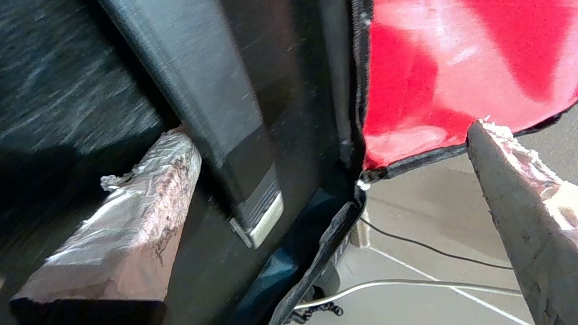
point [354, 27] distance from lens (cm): 20
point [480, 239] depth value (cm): 53
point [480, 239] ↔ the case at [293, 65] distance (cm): 50
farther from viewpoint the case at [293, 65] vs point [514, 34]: point [514, 34]
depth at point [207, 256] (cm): 16
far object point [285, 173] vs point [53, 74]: point [285, 173]
